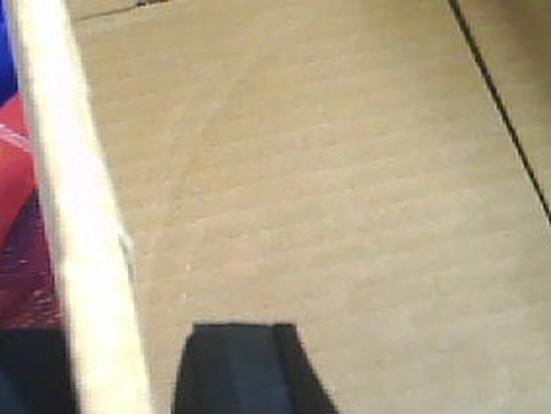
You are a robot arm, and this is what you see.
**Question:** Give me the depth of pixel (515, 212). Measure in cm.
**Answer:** around 32.7 centimetres

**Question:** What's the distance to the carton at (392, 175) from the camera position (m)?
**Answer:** around 0.324 metres

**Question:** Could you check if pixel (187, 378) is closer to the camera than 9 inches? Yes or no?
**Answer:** yes

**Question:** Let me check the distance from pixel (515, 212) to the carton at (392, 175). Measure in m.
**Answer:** around 0.039 metres

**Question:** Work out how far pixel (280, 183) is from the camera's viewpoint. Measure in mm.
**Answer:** around 316 millimetres

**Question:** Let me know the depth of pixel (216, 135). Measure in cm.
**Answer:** around 31.9 centimetres

